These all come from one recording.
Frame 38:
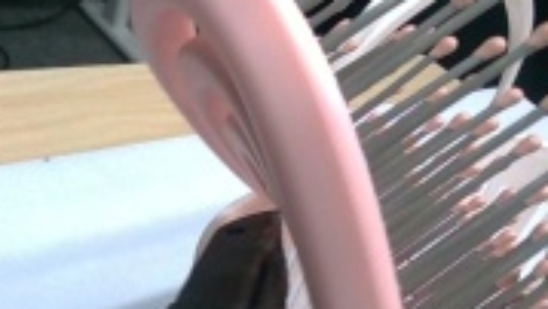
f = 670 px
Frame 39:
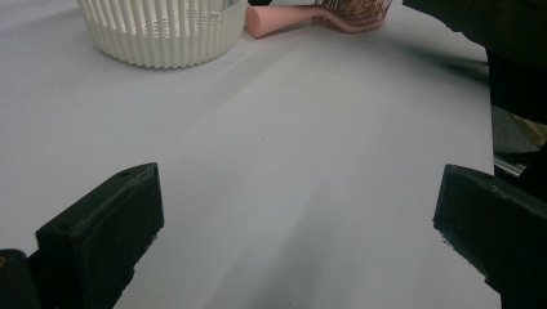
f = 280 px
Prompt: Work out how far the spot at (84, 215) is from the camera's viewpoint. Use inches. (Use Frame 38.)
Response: ~10.7in

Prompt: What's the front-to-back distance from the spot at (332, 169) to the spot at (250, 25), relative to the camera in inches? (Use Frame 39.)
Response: ~4.0in

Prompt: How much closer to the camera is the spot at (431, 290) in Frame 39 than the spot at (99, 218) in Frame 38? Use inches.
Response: 4.6in

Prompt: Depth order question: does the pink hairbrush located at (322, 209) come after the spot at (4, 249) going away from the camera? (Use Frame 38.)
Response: no

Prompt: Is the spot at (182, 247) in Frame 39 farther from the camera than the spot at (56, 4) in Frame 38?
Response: no

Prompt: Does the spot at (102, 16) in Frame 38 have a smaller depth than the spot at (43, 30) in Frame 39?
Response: no

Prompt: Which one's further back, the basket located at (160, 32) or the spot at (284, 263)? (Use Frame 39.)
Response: the basket located at (160, 32)

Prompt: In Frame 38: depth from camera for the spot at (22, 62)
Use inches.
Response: ~63.6in

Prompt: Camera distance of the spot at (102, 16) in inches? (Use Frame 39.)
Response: ~8.1in

